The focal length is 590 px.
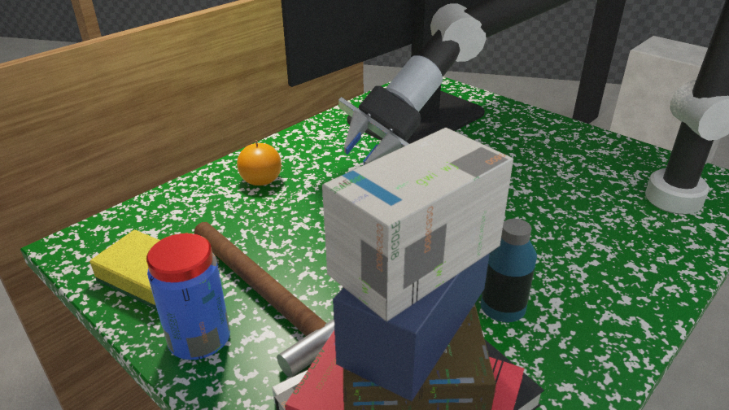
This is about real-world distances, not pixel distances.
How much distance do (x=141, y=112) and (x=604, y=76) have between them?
2.195 m

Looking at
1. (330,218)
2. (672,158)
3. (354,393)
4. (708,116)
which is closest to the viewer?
(330,218)

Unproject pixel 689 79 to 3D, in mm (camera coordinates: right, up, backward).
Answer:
(1048, 405, -1908)

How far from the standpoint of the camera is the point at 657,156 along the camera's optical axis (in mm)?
971

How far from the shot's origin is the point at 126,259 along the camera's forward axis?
714 mm

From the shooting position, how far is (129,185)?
42.36 inches

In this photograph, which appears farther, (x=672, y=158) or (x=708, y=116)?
(x=672, y=158)

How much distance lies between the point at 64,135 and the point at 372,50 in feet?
1.680

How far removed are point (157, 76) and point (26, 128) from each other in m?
0.228

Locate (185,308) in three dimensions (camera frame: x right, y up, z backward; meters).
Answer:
(-0.175, -0.102, -0.580)

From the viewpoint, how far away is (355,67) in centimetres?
140.2

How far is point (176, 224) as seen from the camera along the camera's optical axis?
2.716 ft

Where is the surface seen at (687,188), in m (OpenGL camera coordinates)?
(0.452, 0.023, -0.827)

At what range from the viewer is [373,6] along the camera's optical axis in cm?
89.5

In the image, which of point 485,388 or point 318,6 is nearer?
point 485,388

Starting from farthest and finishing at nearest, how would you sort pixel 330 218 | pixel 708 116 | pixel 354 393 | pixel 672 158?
pixel 672 158
pixel 708 116
pixel 354 393
pixel 330 218

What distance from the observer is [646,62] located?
1.978 m

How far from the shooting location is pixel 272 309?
2.260ft

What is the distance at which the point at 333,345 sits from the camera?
564 millimetres

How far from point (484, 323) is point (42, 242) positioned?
0.589 metres

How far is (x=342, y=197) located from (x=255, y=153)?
0.524m

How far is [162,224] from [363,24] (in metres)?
0.417
